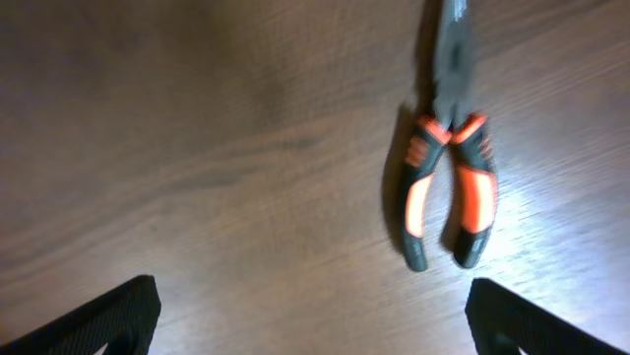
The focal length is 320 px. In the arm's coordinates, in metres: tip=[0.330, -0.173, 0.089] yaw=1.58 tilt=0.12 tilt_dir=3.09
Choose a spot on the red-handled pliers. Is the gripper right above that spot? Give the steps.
Red-handled pliers: at (451, 126)
Where the gripper would land: (311, 184)
Gap right in the image ≈ 0.072 m
Gap up in the image ≈ 0.036 m
Image right, in the arm's axes = (cos(yaw), sin(yaw)) = (cos(1.58), sin(1.58)) = (-0.009, 1.000)
Image up, in the arm's axes = (-sin(yaw), cos(yaw)) = (-1.000, -0.009)
Move = gap right × image right + gap up × image up = 0.072 × (-0.009, 1.000) + 0.036 × (-1.000, -0.009) = (-0.037, 0.072) m
New position = tip + move = (0.330, -0.173) + (-0.037, 0.072) = (0.293, -0.101) m
Length of the move = √((-0.037)² + 0.072²) = 0.081 m
Lined up (within 0.02 m)? 0.081 ≥ 0.02, so no
